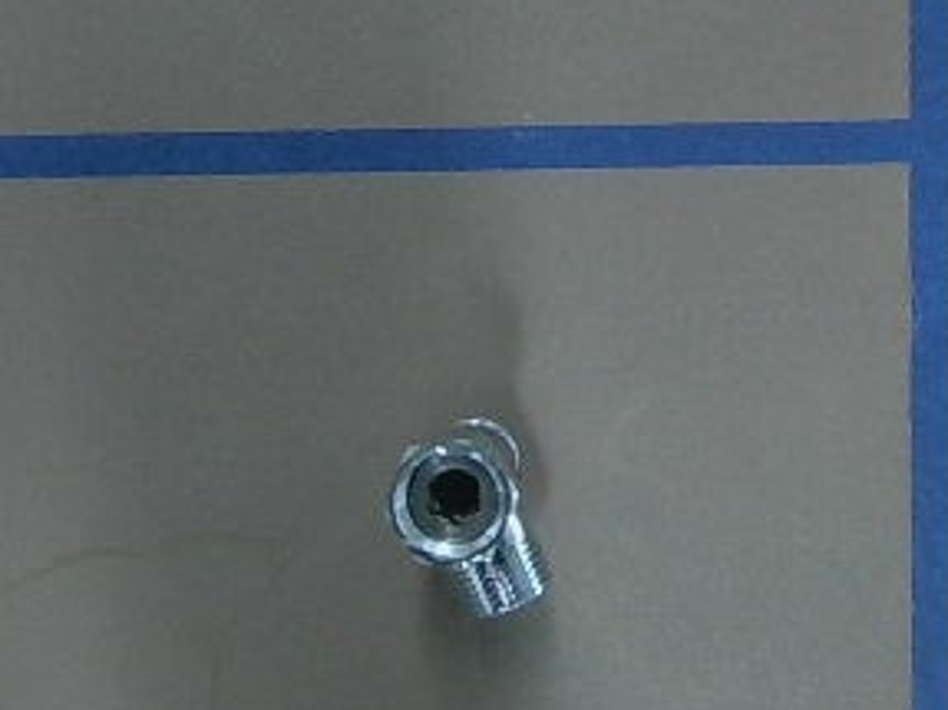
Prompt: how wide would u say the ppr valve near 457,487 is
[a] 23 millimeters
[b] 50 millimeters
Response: a

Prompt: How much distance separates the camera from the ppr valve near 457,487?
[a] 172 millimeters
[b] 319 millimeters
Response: b

